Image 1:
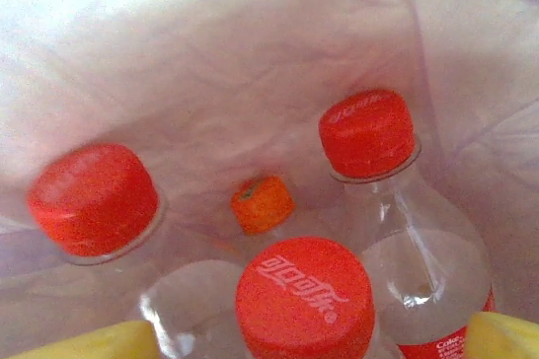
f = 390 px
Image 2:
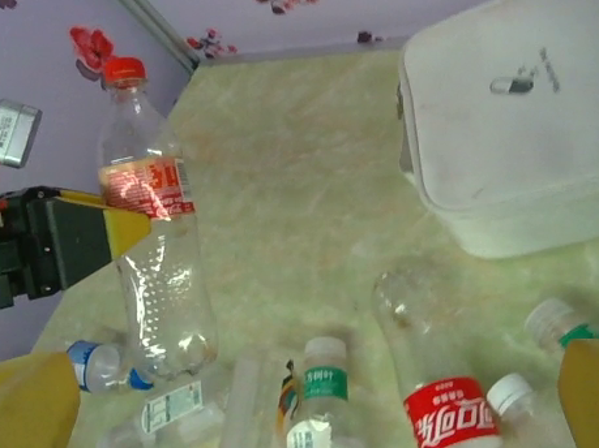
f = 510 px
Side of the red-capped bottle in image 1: right.
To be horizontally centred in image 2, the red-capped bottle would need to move right.
